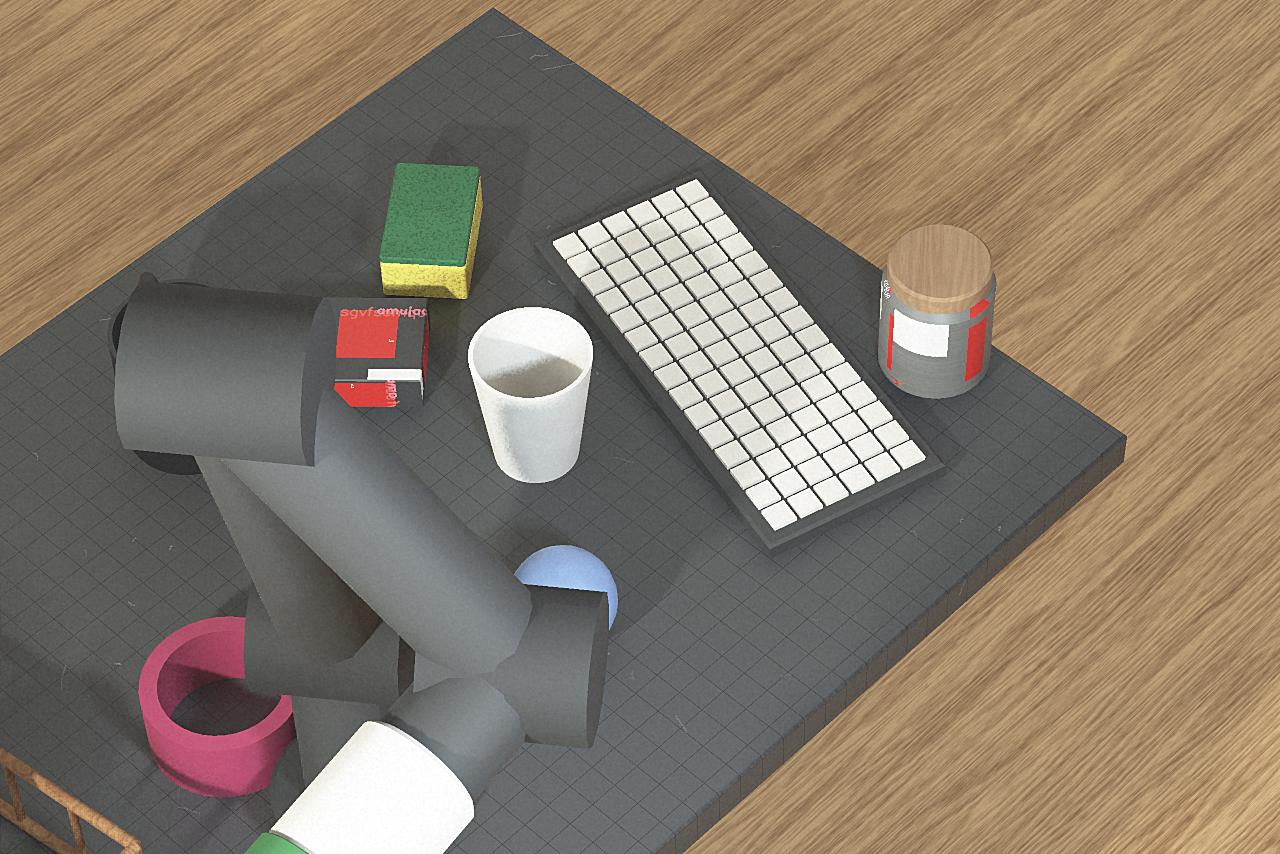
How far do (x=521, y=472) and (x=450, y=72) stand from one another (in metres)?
0.376

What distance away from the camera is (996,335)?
10.497 feet

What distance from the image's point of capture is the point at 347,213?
2.385m

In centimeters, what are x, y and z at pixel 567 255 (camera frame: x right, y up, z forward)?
(-4.8, 11.4, 233.3)

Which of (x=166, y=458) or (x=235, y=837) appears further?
(x=166, y=458)

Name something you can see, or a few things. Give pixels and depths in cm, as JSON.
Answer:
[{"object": "jar", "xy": [937, 311], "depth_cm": 220.3}, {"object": "sponge", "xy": [431, 231], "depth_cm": 232.0}]

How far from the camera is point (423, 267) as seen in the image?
2310 mm

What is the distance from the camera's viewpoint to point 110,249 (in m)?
3.288

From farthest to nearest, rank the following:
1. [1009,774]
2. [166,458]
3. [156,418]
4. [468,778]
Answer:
[1009,774] > [166,458] > [468,778] > [156,418]

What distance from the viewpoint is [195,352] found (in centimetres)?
156.7

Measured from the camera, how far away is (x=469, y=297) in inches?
91.88

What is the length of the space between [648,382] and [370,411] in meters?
0.180

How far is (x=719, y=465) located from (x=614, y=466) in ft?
0.226

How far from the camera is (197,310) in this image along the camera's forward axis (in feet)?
5.176

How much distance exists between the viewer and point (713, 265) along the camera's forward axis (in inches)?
91.58

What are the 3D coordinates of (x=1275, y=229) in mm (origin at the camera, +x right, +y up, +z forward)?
(591, 184, 3277)

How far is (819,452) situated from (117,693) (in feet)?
1.519

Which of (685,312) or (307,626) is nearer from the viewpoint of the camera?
(307,626)
